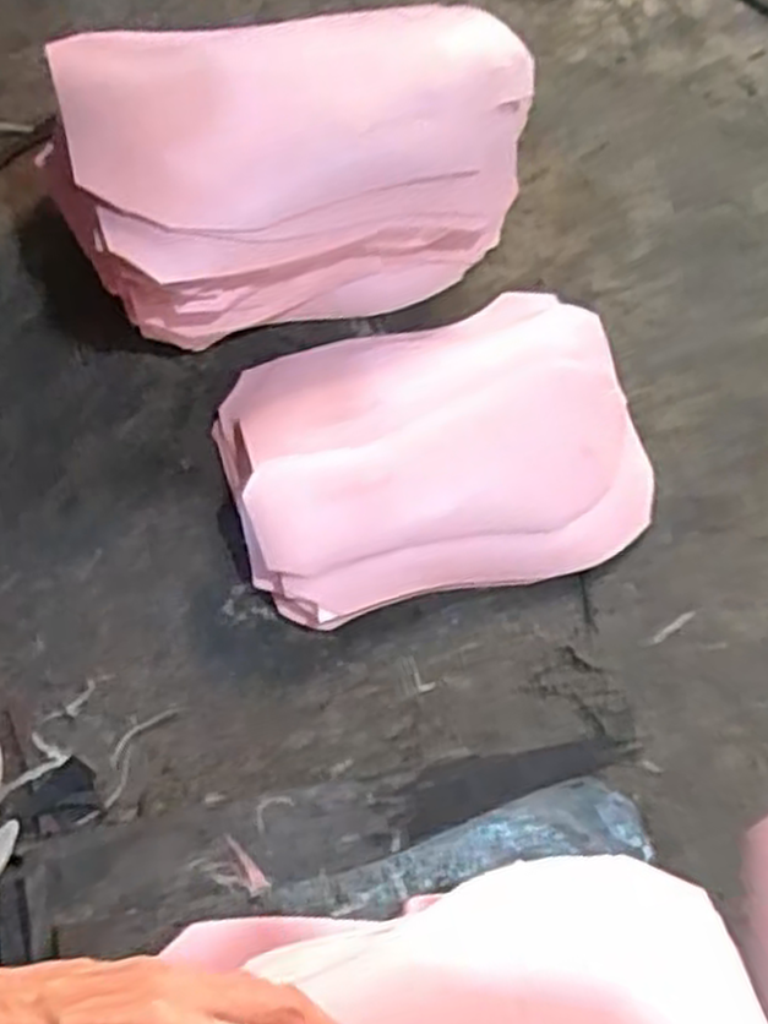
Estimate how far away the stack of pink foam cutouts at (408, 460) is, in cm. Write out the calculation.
Edge pixels: (238, 515), (629, 410)
Actual size ≈ 25.6 cm
Apparent size = √((629 − 238)² + (515 − 410)²) = 405 px
Focal length ≈ 970 px
Depth = focal length × actual size ÷ apparent size = 970 × 25.6 ÷ 405 = 61.3 cm
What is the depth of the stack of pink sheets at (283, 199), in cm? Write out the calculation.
Edge pixels: (36, 164), (527, 125)
Actual size ≈ 33.7 cm
Apparent size = √((527 − 36)² + (164 − 125)²) = 493 px
Depth = focal length × actual size ÷ apparent size = 970 × 33.7 ÷ 493 = 66.3 cm
